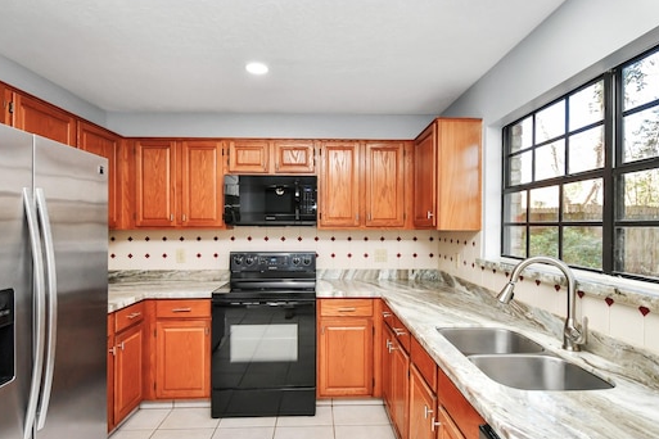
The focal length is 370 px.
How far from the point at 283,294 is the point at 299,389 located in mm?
698

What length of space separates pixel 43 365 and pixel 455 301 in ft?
7.25

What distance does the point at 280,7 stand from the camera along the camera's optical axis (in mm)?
1706

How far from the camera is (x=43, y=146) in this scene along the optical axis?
1444mm

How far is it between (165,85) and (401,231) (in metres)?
2.24

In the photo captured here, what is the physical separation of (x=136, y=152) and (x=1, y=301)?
6.90 ft

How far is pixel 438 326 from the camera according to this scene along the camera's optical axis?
182 cm

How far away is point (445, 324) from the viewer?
6.11 feet

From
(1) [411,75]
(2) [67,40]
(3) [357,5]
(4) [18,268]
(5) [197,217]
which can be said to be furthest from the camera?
(5) [197,217]

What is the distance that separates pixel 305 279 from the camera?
3200 millimetres

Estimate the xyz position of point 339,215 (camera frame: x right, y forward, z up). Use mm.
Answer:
(91, 3136, 34)

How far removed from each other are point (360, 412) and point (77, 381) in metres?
1.83

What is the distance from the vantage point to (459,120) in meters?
2.55

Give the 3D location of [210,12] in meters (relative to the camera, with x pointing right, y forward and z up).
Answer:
(-0.55, 1.75, 0.96)

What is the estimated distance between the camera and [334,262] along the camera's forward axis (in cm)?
339

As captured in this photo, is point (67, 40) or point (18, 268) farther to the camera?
point (67, 40)

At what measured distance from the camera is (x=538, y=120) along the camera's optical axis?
213 cm

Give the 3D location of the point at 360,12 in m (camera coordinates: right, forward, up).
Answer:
(0.15, 1.73, 0.96)

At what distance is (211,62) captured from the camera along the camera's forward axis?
2.28m

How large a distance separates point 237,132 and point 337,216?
1.17 metres

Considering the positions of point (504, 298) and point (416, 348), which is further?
point (416, 348)

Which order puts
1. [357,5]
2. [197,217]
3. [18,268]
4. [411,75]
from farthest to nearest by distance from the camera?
[197,217]
[411,75]
[357,5]
[18,268]

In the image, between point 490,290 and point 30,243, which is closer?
point 30,243
